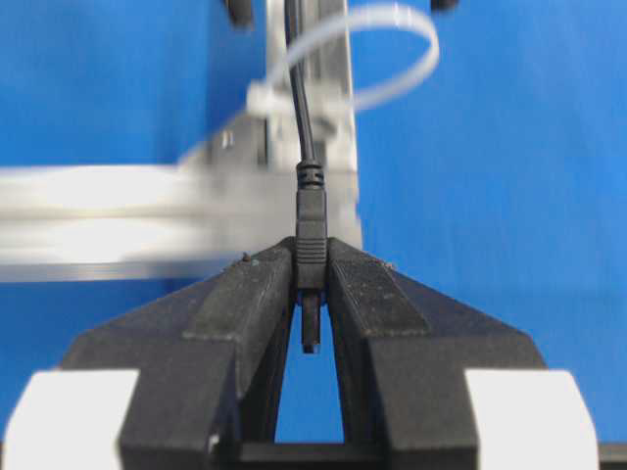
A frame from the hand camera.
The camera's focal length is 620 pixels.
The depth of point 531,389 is 6.6cm.
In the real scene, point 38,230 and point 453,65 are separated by 16.6cm, point to point.
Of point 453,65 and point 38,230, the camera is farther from point 453,65.
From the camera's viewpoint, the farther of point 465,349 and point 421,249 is point 421,249.
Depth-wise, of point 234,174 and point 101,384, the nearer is point 101,384.
